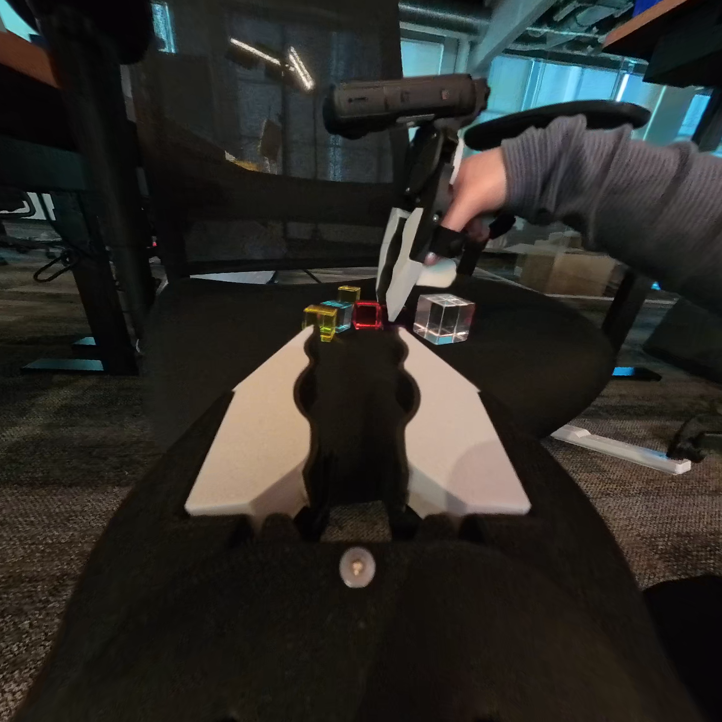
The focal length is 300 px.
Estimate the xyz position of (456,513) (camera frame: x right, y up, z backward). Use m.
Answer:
(0.020, -0.032, -0.064)

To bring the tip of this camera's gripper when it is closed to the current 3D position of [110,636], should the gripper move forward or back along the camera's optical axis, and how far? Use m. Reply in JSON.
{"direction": "back", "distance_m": 0.107}

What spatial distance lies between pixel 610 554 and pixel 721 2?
47.47 inches

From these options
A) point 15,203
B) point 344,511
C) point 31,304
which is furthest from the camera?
point 15,203

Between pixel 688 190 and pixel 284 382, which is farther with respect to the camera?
pixel 688 190

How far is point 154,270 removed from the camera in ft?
2.343

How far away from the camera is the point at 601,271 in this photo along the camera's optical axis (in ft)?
9.054

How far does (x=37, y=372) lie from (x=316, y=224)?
3.665ft

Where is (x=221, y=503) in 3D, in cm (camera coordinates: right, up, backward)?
(-2.9, -3.0, -6.3)

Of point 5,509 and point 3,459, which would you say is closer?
point 5,509

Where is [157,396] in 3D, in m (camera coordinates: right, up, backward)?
(-0.121, -0.021, -0.180)

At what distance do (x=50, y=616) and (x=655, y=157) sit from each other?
868mm

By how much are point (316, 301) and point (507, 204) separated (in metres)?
0.237

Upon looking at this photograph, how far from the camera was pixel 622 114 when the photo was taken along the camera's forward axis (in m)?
0.351

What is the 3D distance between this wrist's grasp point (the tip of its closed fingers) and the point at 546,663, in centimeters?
12.7

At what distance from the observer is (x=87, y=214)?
2.732 ft

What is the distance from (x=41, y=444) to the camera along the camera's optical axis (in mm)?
734

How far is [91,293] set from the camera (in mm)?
910

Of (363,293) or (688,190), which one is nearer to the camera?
(688,190)

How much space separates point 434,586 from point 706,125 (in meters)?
1.525

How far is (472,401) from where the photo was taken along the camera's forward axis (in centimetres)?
9.1

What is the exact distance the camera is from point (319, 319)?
0.886ft

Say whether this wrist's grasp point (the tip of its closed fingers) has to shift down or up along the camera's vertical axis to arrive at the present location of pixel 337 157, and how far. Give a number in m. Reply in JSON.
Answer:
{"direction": "up", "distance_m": 0.355}

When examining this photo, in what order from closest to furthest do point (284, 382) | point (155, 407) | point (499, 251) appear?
point (284, 382), point (155, 407), point (499, 251)

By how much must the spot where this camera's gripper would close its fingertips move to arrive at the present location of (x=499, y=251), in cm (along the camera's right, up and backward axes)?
(220.7, 174.2, -468.6)

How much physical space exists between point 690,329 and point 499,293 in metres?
1.571

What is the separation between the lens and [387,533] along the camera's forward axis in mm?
598
